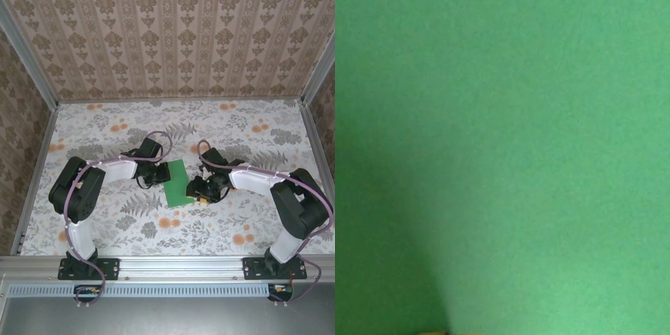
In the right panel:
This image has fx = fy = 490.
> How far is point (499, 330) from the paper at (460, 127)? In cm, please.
4.4 cm
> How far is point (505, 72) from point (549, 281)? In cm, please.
4.6 cm
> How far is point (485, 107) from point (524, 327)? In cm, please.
4.9 cm
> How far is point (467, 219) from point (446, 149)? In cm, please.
1.4 cm
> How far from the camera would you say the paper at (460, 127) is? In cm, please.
8.5 cm
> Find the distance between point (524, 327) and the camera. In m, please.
0.104 m
